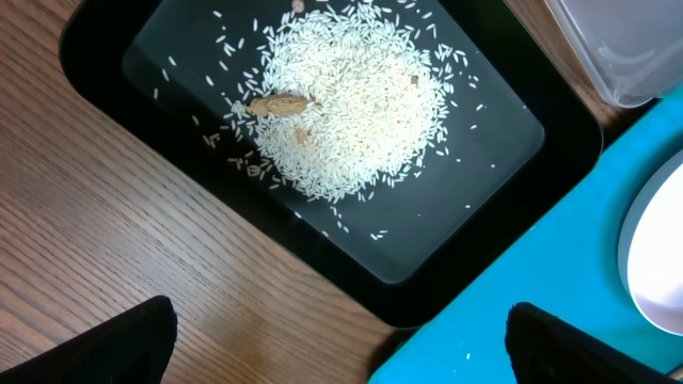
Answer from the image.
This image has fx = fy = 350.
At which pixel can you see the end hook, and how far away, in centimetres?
No end hook in view, so I can't say.
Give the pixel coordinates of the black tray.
(512, 160)
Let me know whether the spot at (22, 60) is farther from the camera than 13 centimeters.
Yes.
